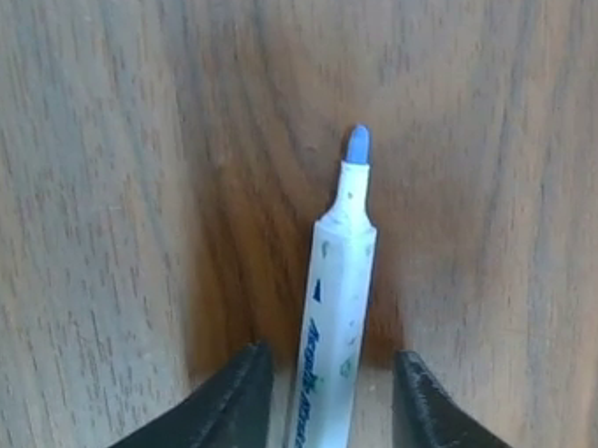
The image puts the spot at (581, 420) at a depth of 16 cm.
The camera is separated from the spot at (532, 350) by 15 cm.
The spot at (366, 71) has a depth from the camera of 14 cm.
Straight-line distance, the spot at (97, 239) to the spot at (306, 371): 5 cm.
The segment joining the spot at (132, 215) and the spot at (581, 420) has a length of 11 cm.
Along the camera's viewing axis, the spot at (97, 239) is 15 cm out.
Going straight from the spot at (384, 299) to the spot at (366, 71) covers 5 cm.
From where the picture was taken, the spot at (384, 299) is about 15 cm away.
